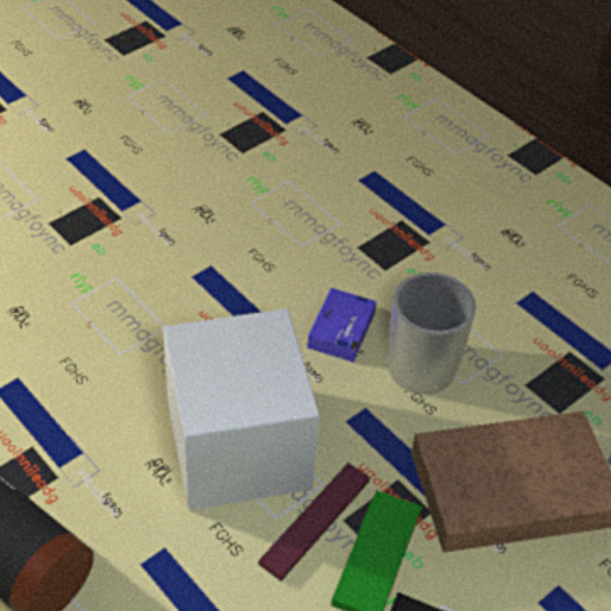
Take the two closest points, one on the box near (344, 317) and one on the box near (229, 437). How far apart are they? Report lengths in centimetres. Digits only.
4.3

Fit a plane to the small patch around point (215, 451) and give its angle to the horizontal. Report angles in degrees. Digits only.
90

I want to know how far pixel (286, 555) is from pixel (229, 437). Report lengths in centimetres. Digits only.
9.9

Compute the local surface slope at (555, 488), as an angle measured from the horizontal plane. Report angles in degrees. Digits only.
0

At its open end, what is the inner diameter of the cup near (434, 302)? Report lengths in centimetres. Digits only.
5.5

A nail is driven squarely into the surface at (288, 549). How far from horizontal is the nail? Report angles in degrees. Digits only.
90

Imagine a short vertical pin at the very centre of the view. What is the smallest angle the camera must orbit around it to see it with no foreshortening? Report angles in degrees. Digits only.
49

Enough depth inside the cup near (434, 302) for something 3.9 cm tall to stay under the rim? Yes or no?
Yes.

